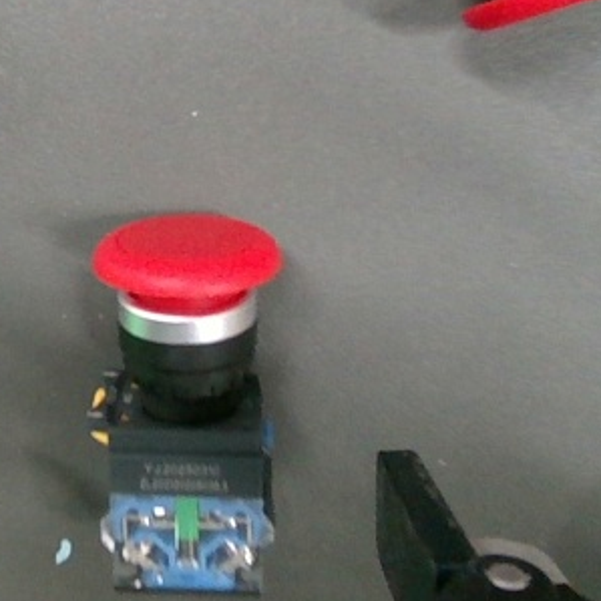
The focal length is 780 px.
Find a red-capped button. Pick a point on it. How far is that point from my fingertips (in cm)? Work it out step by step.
Where the fingertips would meet: at (152, 504), depth: about 16.4 cm
Red-capped button: at (179, 262), depth: about 15.4 cm
Forward = object depth - fingertip depth = 15.4 - 16.4 = -1.0 cm
Right of the fingertips: about 0.6 cm
Down from the fingertips: about -5.2 cm
Total distance = sqrt(forward^2 + right^2 + down^2) = sqrt((-1.0)^2 + 0.6^2 + (-5.2)^2) = 5.3 cm
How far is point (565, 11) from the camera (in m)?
0.17
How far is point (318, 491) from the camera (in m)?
0.19
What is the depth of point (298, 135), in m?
0.17
